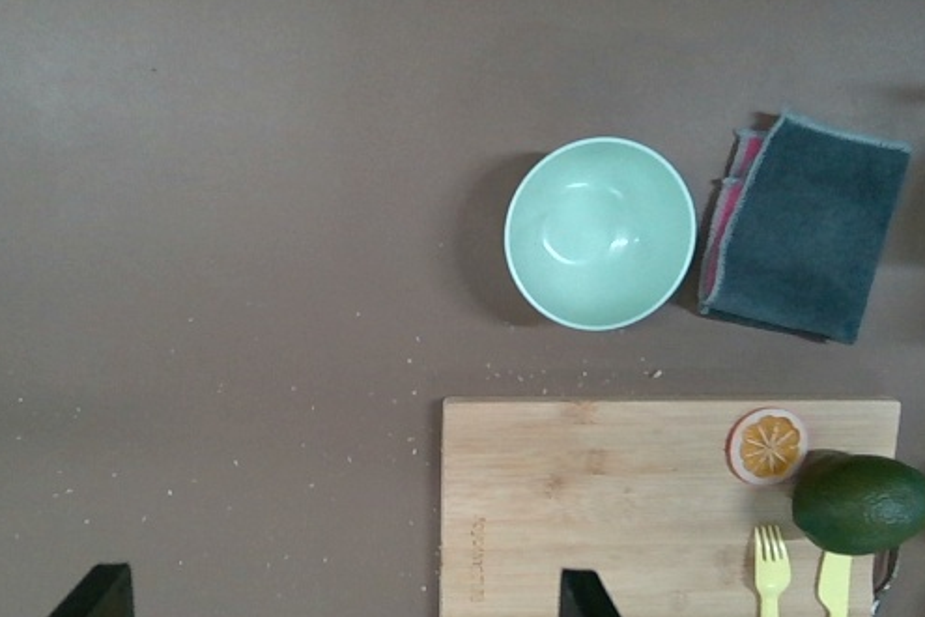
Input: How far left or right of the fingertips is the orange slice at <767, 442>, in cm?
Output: From here, 27.5 cm right.
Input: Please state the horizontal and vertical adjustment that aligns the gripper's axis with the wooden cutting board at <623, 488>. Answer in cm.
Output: To center the wooden cutting board at <623, 488> on the tool axis, the gripper moves 17.5 cm right and 10.1 cm down.
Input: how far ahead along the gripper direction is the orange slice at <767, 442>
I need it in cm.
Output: I'd say 34.1 cm.
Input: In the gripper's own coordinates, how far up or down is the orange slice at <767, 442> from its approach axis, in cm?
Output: The TCP, moving up or down in the gripper frame to center on the orange slice at <767, 442>, needs to go 6.6 cm down.
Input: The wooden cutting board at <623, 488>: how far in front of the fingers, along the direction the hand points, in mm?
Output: The wooden cutting board at <623, 488> is 346 mm ahead.
